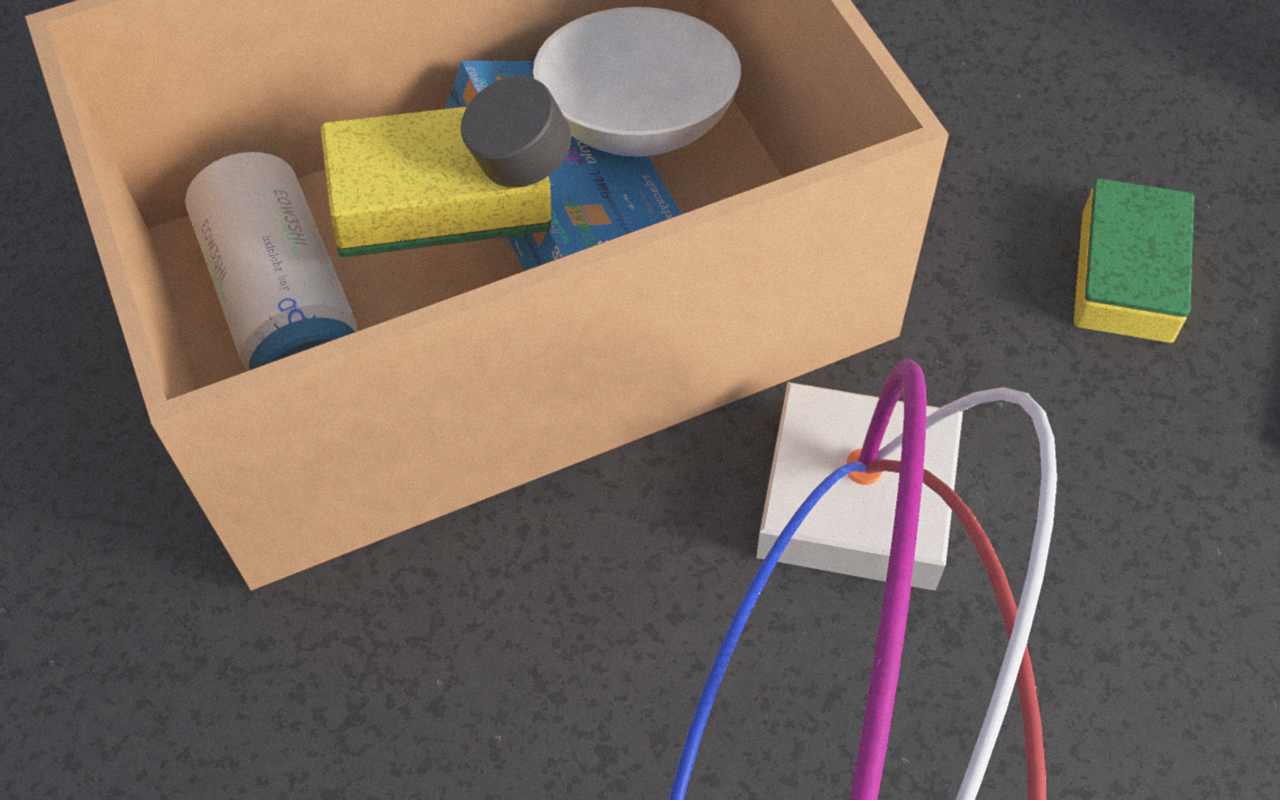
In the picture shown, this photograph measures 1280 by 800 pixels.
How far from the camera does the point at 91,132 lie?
29.35 inches

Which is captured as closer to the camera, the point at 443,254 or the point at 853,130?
the point at 853,130

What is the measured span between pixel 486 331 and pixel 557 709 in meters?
0.195

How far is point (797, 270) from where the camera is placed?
0.723 metres

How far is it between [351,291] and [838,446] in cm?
29.8

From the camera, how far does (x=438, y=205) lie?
740 millimetres

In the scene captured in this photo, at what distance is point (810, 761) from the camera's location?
701 mm

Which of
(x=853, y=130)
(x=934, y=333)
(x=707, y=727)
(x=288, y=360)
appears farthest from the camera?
(x=934, y=333)

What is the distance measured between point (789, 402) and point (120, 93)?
39.5cm

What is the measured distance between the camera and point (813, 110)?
802 millimetres

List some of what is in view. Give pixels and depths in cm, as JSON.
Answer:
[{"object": "jar", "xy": [266, 258], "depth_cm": 77.9}, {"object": "sponge", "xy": [419, 186], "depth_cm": 74.4}]

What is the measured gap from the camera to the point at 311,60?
0.820 metres

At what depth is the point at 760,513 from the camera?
2.527 ft

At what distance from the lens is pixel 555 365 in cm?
70.0

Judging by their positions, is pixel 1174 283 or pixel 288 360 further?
pixel 1174 283

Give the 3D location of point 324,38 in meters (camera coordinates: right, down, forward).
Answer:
(-0.176, -0.201, 0.811)

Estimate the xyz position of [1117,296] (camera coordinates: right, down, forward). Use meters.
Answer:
(0.262, -0.057, 0.800)

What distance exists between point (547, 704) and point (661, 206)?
286mm
